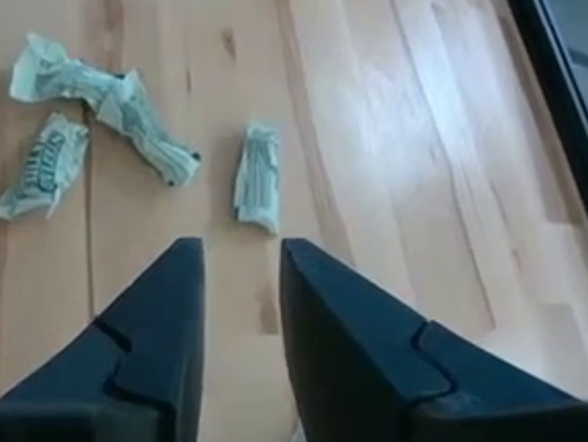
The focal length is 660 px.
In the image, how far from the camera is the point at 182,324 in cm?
7.4

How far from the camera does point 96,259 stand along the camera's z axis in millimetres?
258

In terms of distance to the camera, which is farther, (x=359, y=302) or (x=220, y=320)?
(x=220, y=320)

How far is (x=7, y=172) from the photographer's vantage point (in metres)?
0.247

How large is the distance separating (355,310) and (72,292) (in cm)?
18.8

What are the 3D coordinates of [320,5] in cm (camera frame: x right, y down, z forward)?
(1.6, -13.2, 40.3)

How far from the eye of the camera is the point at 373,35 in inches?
16.66

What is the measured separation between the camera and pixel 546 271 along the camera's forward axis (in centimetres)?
43.2

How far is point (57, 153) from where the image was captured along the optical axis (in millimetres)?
253

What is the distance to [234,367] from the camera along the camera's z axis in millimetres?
278

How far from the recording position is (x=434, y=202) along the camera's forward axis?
39.5 centimetres

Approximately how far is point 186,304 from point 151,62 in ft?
0.824

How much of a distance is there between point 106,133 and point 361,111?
0.534 ft

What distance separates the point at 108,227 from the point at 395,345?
0.209m

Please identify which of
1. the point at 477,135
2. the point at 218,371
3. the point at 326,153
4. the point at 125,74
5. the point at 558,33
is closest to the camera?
the point at 218,371

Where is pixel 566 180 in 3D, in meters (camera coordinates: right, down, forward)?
(0.185, -0.030, 0.489)

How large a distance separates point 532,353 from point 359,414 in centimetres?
34.1

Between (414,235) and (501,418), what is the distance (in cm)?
32.4

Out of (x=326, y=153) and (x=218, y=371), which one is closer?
(x=218, y=371)

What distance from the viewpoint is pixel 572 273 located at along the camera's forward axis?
44.8cm

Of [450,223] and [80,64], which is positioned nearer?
[80,64]

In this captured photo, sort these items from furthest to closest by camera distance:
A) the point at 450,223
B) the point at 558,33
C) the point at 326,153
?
the point at 558,33 → the point at 450,223 → the point at 326,153

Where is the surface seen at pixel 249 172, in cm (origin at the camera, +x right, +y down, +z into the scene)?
(-2.2, -2.3, 30.9)
